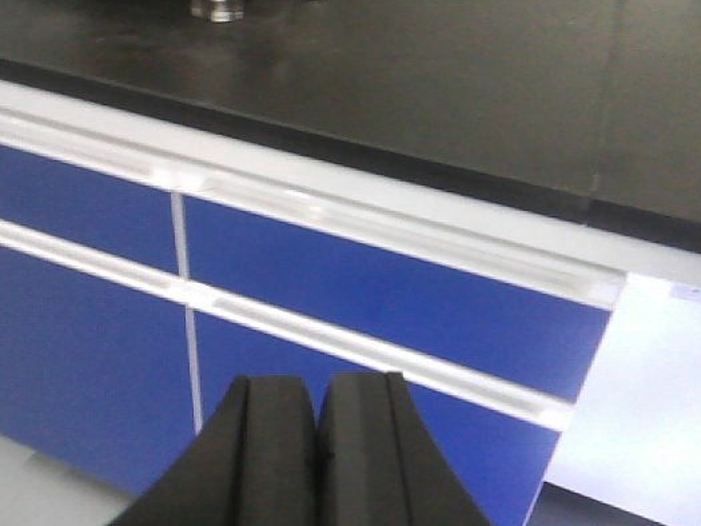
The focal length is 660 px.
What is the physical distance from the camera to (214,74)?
0.592m

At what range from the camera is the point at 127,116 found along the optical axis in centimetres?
57.0

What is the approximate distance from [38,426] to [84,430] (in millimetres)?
89

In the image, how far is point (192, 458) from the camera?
0.090m

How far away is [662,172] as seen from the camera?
498mm

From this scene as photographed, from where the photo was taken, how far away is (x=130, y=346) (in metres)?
0.770

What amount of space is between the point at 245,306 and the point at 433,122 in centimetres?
26.5

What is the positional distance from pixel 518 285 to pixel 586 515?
778 mm

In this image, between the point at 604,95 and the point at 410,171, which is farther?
the point at 604,95

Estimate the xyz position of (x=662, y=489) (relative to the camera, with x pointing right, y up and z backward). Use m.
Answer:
(0.499, -0.363, -1.097)

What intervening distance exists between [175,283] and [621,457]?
31.90 inches

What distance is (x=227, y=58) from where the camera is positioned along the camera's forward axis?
62.2cm

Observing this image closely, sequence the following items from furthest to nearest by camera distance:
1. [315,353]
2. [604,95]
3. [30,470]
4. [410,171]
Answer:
[30,470] > [315,353] > [604,95] > [410,171]

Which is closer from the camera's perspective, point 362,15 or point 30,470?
point 362,15

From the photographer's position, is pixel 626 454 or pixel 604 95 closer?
pixel 604 95

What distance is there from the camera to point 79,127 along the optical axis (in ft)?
1.976

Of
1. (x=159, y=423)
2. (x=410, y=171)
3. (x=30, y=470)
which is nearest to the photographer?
(x=410, y=171)

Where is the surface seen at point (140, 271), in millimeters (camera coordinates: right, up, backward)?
(-223, -9, -692)

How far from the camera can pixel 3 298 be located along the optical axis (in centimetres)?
79.8

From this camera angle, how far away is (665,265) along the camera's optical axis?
47.2 centimetres

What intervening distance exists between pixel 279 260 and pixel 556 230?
248mm

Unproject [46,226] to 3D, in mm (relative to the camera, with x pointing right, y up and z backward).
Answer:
(-332, 40, -705)

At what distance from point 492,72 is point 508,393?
11.77 inches
